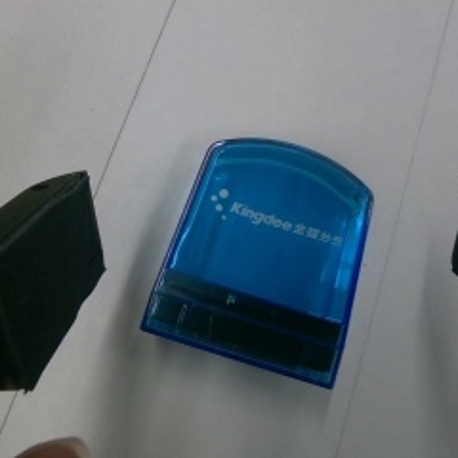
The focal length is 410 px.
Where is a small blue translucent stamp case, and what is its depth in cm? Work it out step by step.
Position in the image: (260, 258)
Endpoints: (235, 360), (301, 148)
Apparent size = √((301 - 235)² + (360 - 148)²) = 222 px
Physical size ≈ 5.9 cm
Depth = focal length × physical size / apparent size = 410 × 5.9 / 222 = 10.9 cm
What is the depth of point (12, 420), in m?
0.115
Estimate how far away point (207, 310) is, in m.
0.102
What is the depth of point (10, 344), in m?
0.065
